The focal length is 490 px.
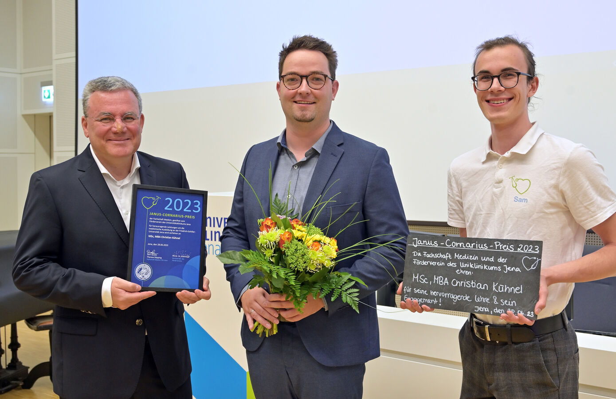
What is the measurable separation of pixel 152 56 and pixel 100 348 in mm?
3766

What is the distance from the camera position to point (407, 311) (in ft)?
8.29

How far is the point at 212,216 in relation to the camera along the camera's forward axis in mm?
2816

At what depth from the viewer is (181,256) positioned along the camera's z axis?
1787 mm

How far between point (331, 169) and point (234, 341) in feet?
4.62

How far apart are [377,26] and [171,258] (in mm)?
2567

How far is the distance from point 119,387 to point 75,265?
19.1 inches

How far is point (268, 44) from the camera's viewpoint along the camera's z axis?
4.13 metres

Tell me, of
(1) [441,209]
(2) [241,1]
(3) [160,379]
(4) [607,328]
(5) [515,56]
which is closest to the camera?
(5) [515,56]

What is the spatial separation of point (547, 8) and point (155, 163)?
254 centimetres

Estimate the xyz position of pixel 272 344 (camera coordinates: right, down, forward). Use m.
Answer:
(-0.12, 0.51, 1.69)

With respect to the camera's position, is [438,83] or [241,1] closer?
[438,83]

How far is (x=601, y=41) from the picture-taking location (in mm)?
2869

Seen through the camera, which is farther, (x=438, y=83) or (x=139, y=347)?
(x=438, y=83)

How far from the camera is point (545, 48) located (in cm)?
306

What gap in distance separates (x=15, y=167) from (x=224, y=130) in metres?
5.55

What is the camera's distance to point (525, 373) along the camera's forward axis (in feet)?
4.95

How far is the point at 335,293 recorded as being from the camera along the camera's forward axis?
149 centimetres

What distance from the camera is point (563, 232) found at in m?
1.52

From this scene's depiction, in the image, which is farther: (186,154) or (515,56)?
(186,154)

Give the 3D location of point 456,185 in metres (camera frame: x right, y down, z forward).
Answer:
(0.54, -0.05, 1.77)

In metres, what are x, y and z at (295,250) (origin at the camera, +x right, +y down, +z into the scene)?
(-0.04, 0.15, 1.45)

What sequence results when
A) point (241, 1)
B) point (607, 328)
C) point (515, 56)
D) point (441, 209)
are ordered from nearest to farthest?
point (515, 56) → point (607, 328) → point (441, 209) → point (241, 1)
